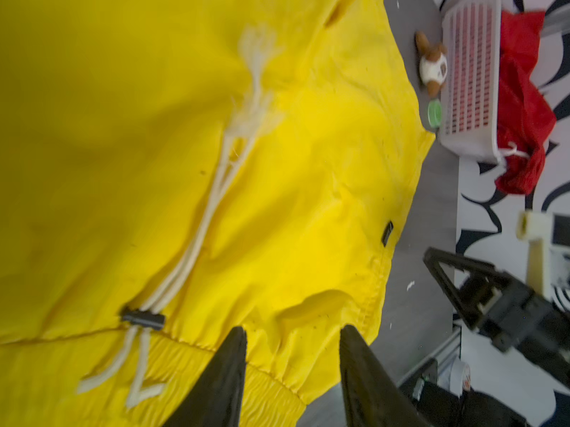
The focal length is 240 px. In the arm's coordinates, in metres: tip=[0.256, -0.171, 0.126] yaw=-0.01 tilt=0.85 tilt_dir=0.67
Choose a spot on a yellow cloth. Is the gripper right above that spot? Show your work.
Yellow cloth: at (91, 95)
Going straight down, the gripper lands at: (196, 287)
Offset right in the image ≈ -0.057 m
Offset up in the image ≈ 0.109 m
Image right, in the arm's axes = (cos(yaw), sin(yaw)) = (cos(-0.01), sin(-0.01)) = (1.000, -0.010)
Image up, in the arm's axes = (-sin(yaw), cos(yaw)) = (0.010, 1.000)
Move = offset right × image right + offset up × image up = -0.057 × (1.000, -0.010) + 0.109 × (0.010, 1.000) = (-0.056, 0.110) m
Target = tip + move = (0.256, -0.171) + (-0.056, 0.110) = (0.200, -0.061) m
Distance to move = √((-0.056)² + 0.110²) = 0.123 m
Lined up (within 0.02 m)? 0.123 ≥ 0.02, so no
